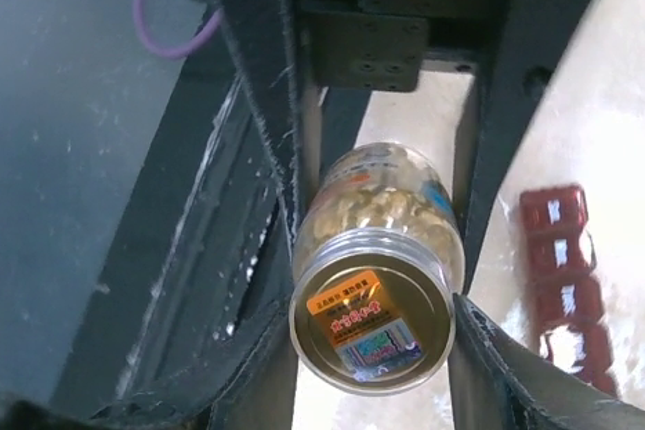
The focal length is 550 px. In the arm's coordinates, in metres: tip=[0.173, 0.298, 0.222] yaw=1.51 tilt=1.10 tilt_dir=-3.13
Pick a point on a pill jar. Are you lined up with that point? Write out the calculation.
Pill jar: pixel (379, 248)
Going straight down, the gripper lands at: (374, 307)
Gap right in the picture ≈ 0.004 m
Gap up in the picture ≈ 0.011 m
Picture right, in the arm's axes = (cos(yaw), sin(yaw)) = (cos(1.51), sin(1.51)) = (0.061, 0.998)
Picture up, in the arm's axes = (-sin(yaw), cos(yaw)) = (-0.998, 0.061)
Move = gap right × picture right + gap up × picture up = 0.004 × (0.061, 0.998) + 0.011 × (-0.998, 0.061) = (-0.011, 0.005) m
New position = tip + move = (0.173, 0.298) + (-0.011, 0.005) = (0.162, 0.303) m
Distance to move = √((-0.011)² + 0.005²) = 0.012 m
Lined up (within 0.02 m)? 0.012 < 0.02, so yes
